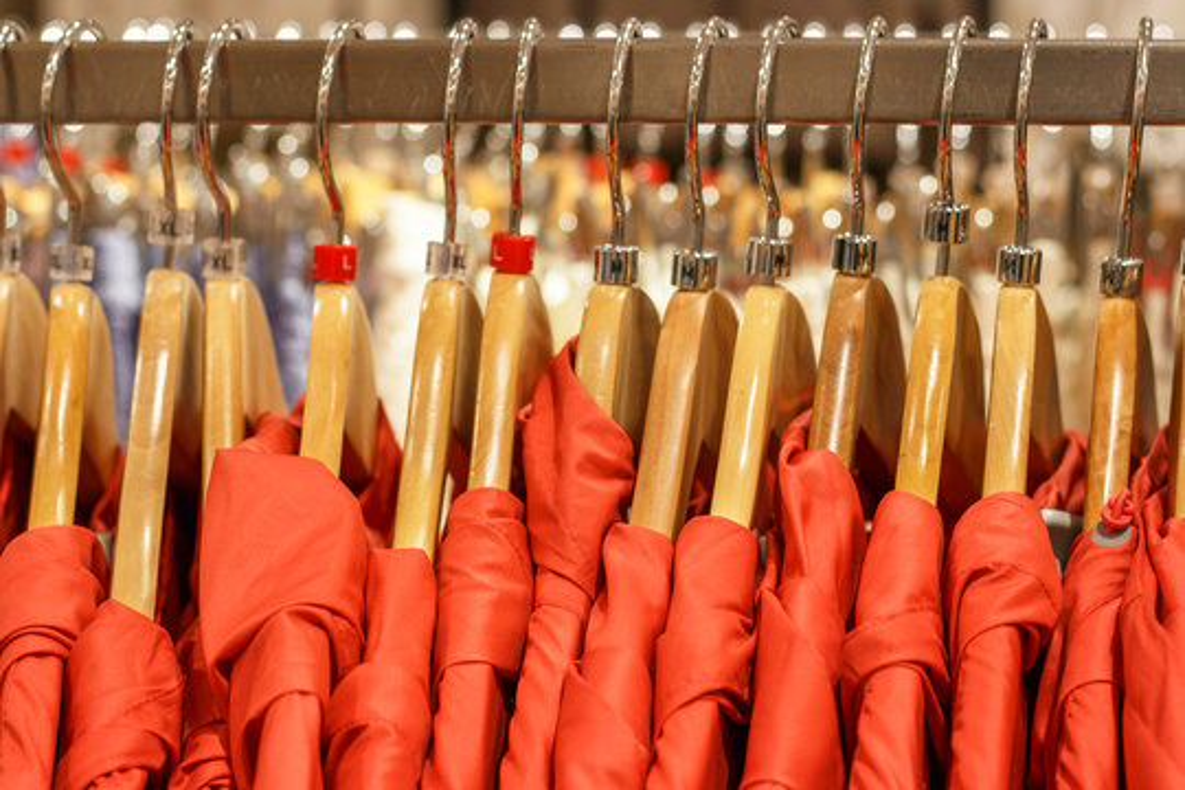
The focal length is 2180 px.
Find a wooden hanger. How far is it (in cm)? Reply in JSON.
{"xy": [161, 380], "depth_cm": 75.6}
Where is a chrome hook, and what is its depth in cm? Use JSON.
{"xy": [1122, 260], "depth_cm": 72.0}
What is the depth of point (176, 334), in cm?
76.3
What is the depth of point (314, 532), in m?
0.711
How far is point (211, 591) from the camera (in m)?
0.706
